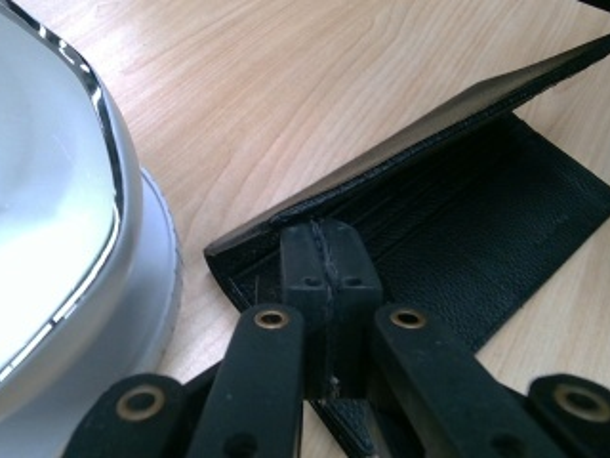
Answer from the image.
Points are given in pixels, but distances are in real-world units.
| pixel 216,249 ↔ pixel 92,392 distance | 69 mm |
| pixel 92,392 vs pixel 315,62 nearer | pixel 92,392 |
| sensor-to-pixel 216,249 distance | 169 mm |
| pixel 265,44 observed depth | 269 mm |
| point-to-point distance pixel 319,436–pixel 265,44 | 231 mm |
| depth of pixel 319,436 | 154 mm |
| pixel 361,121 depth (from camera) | 244 mm |
